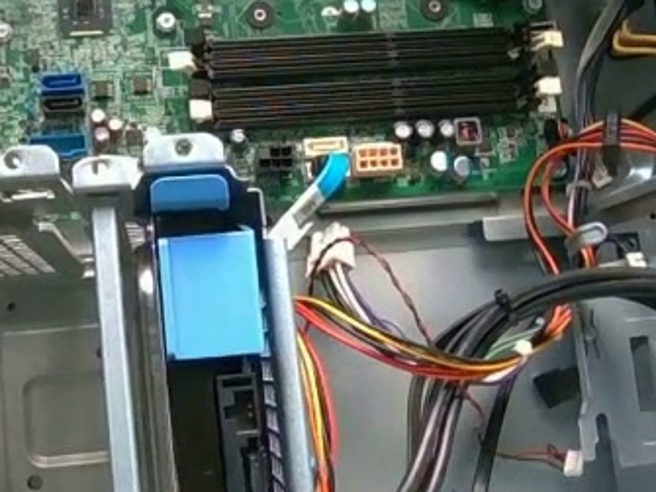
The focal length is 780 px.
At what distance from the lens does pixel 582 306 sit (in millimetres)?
289

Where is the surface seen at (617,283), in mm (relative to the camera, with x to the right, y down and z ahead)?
(93, 12, 263)

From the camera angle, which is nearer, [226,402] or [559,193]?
[226,402]

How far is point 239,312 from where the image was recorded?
164mm

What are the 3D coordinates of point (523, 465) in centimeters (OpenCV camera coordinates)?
(8.2, 9.3, 33.6)

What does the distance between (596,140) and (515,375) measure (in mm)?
102

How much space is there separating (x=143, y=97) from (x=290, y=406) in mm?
184

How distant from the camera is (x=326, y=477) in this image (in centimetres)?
29.8

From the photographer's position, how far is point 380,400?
0.326m

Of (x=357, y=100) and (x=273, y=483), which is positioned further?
(x=357, y=100)

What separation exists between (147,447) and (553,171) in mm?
231

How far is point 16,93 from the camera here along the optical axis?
0.300 meters

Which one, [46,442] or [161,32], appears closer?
[46,442]

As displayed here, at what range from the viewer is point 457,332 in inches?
11.29

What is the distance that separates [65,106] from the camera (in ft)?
0.981

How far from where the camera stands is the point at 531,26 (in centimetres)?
33.7

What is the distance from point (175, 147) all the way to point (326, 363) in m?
0.177

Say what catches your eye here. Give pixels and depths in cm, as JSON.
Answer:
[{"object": "disk", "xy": [220, 375], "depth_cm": 16.5}]
